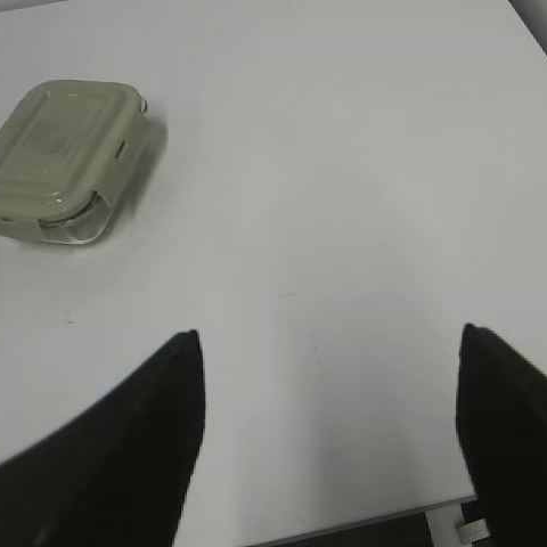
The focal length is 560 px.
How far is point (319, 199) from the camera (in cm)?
44.1
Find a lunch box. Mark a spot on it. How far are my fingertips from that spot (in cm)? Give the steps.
Where the fingertips would meet: at (330, 369), depth ≈ 12.1 cm
Lunch box: at (58, 160), depth ≈ 39.4 cm
Ahead = object depth - fingertip depth = 39.4 - 12.1 = 27.3 cm
Right of the fingertips ≈ -19.3 cm
Down from the fingertips ≈ -9.0 cm
Straight-line distance = √(ahead² + right² + down²) = √(27.3² + (-19.3)² + (-9.0)²) = 34.6 cm
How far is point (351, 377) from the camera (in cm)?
35.3
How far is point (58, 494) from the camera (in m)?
0.065
